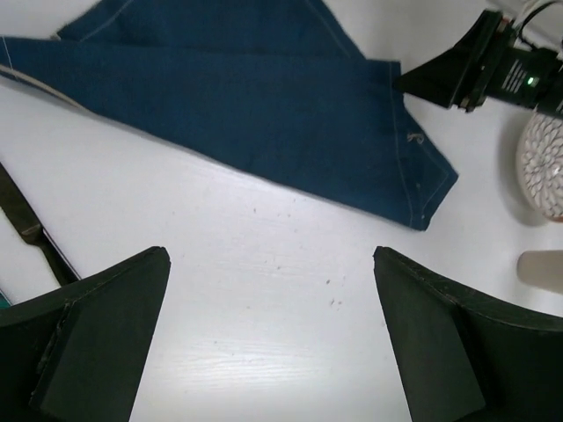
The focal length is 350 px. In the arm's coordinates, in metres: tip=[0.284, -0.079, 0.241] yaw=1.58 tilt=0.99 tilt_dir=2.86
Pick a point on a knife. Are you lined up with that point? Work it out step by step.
Knife: at (14, 204)
Going straight down, the gripper lands at: (190, 240)
Error right in the image ≈ -0.153 m
Error up in the image ≈ 0.034 m
Image right, in the arm's axes = (cos(yaw), sin(yaw)) = (cos(1.58), sin(1.58)) = (-0.009, 1.000)
Image up, in the arm's axes = (-sin(yaw), cos(yaw)) = (-1.000, -0.009)
Move = error right × image right + error up × image up = -0.153 × (-0.009, 1.000) + 0.034 × (-1.000, -0.009) = (-0.033, -0.153) m
Goal = tip + move = (0.284, -0.079) + (-0.033, -0.153) = (0.251, -0.232) m
Distance to move = √((-0.033)² + (-0.153)²) = 0.157 m
Lined up (within 0.02 m)? 0.157 ≥ 0.02, so no
